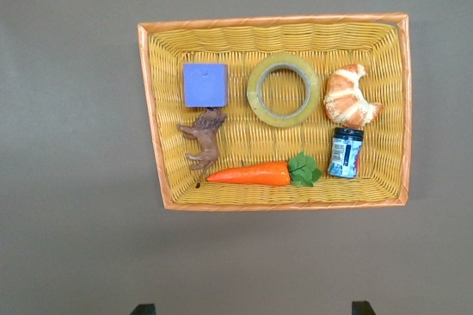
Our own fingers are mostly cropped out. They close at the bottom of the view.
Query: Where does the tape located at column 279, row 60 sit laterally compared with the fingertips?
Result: 1.9 cm right
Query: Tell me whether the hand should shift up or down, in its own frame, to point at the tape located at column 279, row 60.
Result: up
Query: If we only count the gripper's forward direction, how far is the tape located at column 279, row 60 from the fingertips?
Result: 38.3 cm
